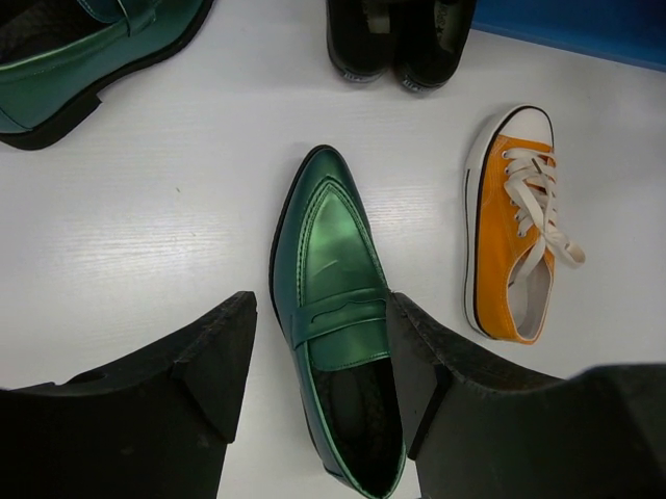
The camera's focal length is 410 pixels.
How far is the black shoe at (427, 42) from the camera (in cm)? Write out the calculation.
True size ≈ 6.2 cm
Opposite edges: (399, 39), (463, 48)
Size in the image = sqrt((463 - 399)^2 + (48 - 39)^2) = 65 px
Depth = focal length * true size / size in the image = 410 * 6.2 / 65 = 39.1 cm
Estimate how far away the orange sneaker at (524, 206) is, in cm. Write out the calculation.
True size ≈ 24.1 cm
Opposite edges: (524, 105), (524, 343)
Size in the image = 343 - 105 = 238 px
Depth = focal length * true size / size in the image = 410 * 24.1 / 238 = 41.5 cm
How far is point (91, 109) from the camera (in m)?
0.359
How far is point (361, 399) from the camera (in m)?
0.359
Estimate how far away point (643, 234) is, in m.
0.495
